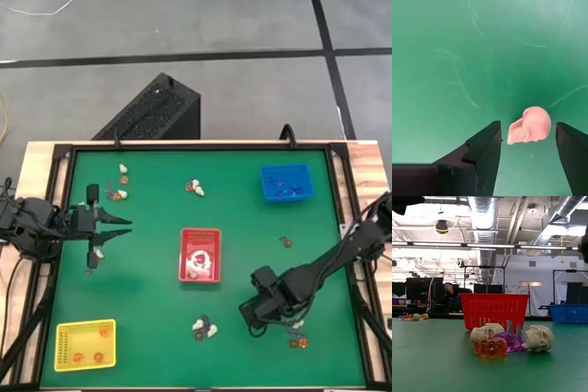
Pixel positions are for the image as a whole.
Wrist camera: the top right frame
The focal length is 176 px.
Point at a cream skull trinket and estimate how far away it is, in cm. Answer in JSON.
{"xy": [528, 126], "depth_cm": 11.3}
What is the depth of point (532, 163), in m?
0.138
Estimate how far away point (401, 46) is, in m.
0.125
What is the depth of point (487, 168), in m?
0.074
